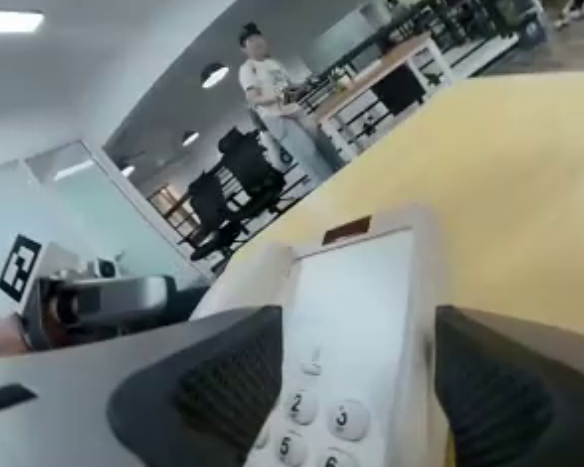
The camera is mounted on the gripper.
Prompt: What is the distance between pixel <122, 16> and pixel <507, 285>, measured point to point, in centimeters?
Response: 413.7cm

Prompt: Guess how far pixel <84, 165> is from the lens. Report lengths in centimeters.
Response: 333.2cm

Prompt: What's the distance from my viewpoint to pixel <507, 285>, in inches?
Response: 6.0in

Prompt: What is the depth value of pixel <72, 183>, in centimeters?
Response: 311.5cm

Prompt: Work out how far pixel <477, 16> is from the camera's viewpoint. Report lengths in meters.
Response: 3.146m

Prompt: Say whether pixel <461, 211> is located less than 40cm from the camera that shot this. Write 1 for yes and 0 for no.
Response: 1

